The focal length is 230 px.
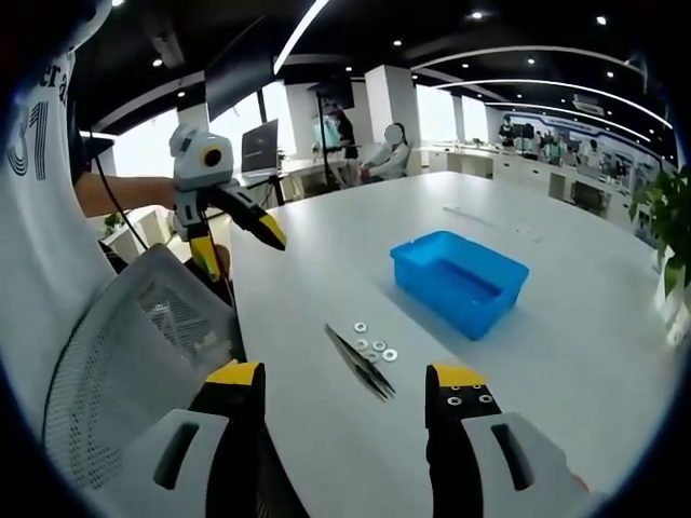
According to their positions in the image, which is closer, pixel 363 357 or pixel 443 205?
pixel 363 357

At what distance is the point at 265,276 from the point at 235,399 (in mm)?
347

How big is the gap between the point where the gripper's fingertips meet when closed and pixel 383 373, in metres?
0.100

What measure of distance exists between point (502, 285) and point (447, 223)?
26.9 cm

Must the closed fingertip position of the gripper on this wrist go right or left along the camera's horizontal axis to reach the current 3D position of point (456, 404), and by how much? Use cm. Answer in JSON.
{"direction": "right", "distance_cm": 3.7}

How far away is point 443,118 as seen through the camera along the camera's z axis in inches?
166.85

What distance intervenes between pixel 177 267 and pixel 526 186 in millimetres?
2814

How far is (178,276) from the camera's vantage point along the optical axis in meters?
0.245

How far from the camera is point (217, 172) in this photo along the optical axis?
232 mm

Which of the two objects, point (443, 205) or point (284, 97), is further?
point (284, 97)

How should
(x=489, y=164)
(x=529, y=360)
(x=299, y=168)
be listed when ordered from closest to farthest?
1. (x=529, y=360)
2. (x=299, y=168)
3. (x=489, y=164)

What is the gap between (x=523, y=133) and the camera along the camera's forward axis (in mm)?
3147

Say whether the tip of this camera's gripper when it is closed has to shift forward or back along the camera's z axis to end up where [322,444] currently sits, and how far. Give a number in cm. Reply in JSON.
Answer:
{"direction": "forward", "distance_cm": 2.2}

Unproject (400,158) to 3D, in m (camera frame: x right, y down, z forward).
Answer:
(0.563, -1.131, 2.225)

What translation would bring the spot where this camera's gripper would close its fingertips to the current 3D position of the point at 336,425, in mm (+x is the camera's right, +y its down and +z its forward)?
(-14, 80, 37)

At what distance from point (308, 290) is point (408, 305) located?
0.152m

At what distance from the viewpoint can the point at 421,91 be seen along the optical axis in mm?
3767

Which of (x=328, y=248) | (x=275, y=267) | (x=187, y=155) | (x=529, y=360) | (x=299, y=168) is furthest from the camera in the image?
(x=299, y=168)

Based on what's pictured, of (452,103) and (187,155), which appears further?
(452,103)

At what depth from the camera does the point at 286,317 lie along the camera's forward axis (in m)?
0.297

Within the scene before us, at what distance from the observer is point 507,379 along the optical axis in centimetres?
16.5

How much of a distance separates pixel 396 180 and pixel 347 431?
102.4 centimetres

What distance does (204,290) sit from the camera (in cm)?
28.2

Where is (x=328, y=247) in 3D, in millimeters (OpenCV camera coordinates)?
(-39, -33, 469)

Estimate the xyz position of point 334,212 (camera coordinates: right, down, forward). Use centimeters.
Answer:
(-4.0, -15.4, 67.3)

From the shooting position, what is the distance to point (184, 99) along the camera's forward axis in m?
2.523

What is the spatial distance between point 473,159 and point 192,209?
3423mm
